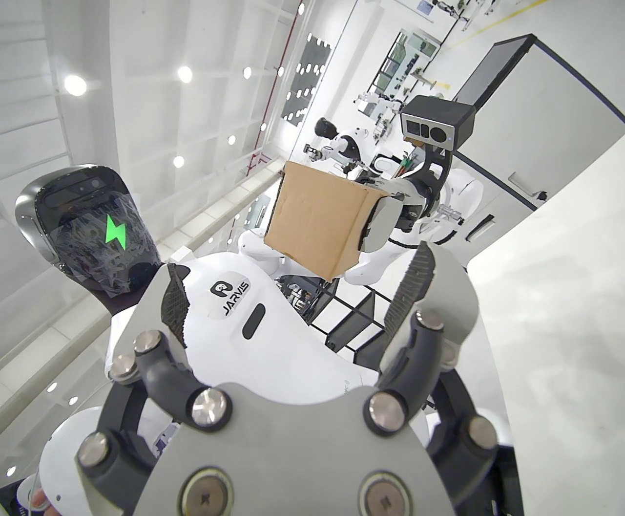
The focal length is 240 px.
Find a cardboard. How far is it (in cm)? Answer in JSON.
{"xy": [322, 212], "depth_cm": 18.4}
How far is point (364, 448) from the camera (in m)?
0.051
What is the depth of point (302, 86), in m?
6.636
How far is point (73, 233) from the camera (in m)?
0.336
